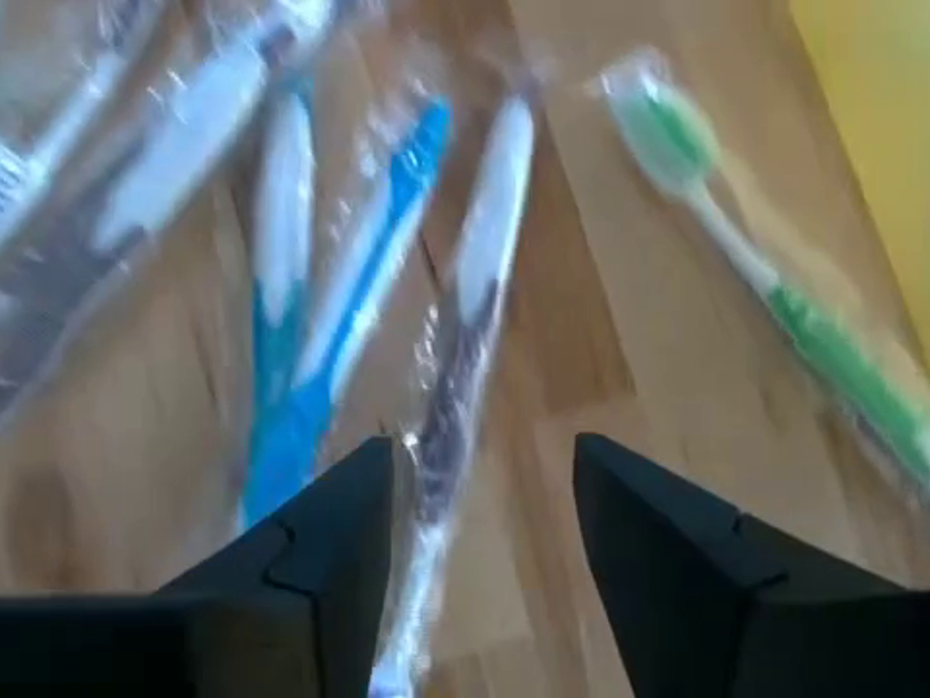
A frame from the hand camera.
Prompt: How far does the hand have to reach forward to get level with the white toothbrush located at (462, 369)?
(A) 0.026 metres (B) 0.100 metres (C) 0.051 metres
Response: (C)

